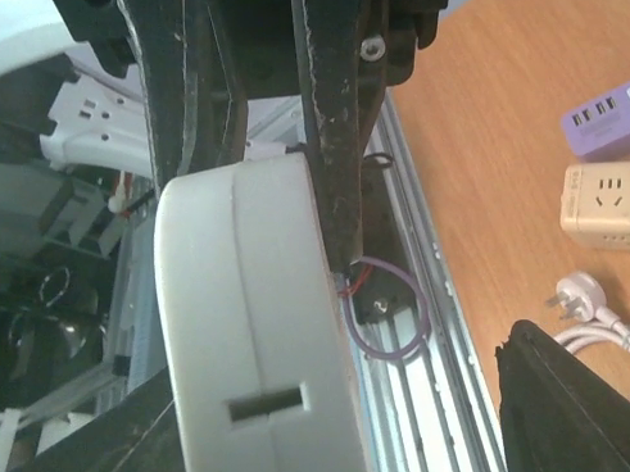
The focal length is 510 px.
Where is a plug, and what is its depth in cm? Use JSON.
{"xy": [610, 202], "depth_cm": 37.2}
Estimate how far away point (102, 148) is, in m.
0.406
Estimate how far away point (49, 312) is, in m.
2.284
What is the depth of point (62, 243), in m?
2.570
